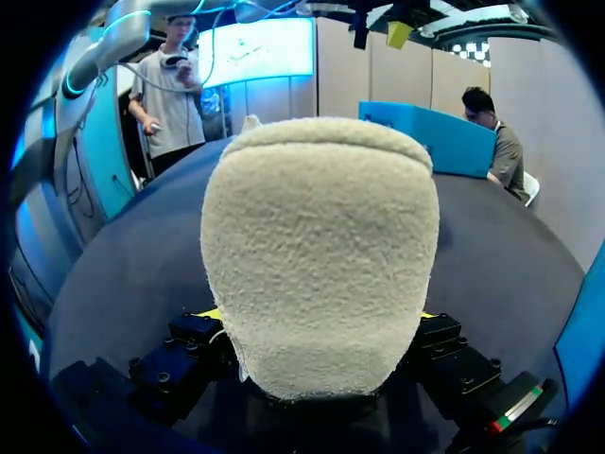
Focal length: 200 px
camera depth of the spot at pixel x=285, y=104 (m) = 1.582
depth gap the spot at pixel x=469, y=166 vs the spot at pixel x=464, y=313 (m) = 0.252
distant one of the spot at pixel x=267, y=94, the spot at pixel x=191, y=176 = spot at pixel x=267, y=94
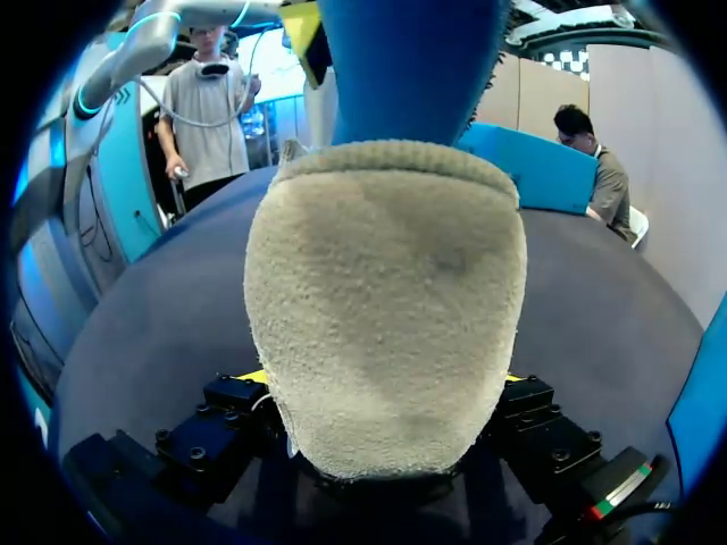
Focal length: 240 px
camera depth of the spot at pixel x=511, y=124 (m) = 1.717
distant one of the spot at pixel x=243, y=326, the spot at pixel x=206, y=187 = spot at pixel x=206, y=187
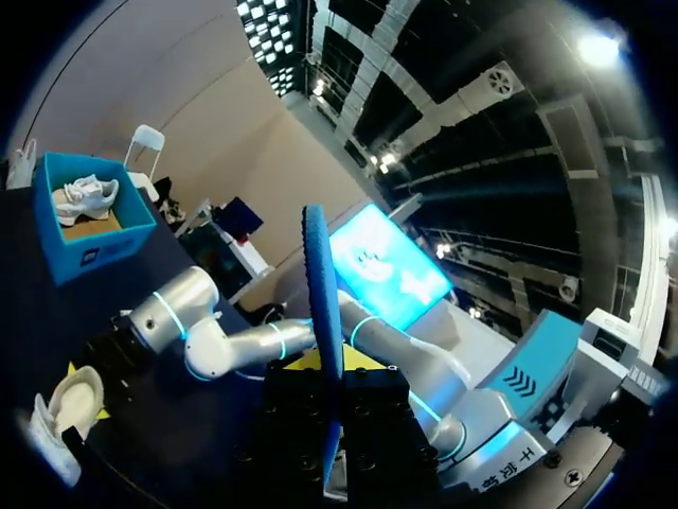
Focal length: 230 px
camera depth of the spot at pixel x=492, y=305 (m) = 6.451
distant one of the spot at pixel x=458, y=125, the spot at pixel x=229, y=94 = spot at pixel x=458, y=125
